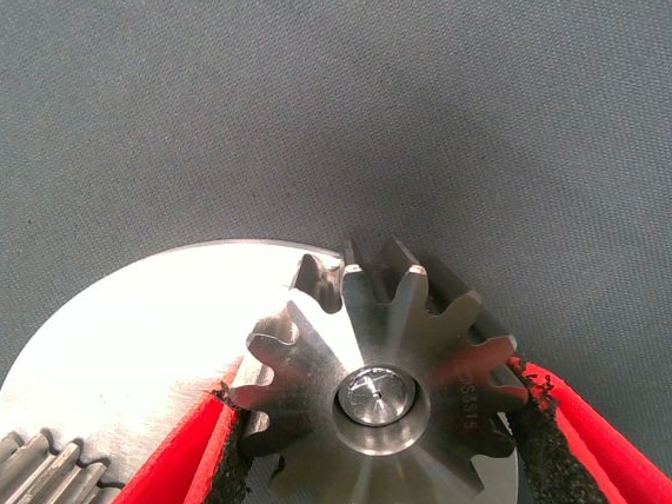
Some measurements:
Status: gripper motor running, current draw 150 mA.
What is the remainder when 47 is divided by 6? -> The remainder is 5.
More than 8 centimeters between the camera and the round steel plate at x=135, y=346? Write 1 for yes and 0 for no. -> 1
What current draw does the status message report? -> 150 mA
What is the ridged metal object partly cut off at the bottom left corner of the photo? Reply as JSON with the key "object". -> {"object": "toothed metal part, likely a gear"}
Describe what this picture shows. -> Two red fingers with worn black pads hold a shiny metal gear over a round metal plate on a grey-blue textured surface, with another toothed metal part at the lower left.
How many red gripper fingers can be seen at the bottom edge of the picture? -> Two fingers
